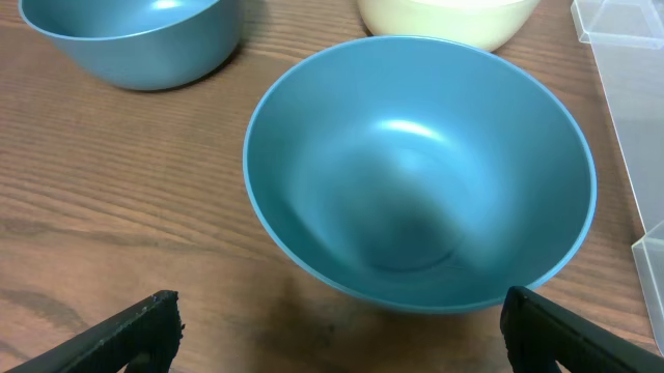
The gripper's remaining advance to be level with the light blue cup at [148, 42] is 17.4 cm.
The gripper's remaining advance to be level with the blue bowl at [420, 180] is 13.2 cm.
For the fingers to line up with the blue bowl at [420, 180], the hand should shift 5.8 cm right.
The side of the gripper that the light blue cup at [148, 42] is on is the left.
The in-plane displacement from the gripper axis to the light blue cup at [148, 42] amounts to 12.5 cm left and 6.0 cm up.
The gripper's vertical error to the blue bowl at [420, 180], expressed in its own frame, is 2.2 cm down.
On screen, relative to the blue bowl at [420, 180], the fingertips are lower.
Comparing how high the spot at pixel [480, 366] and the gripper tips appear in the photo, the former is lower.
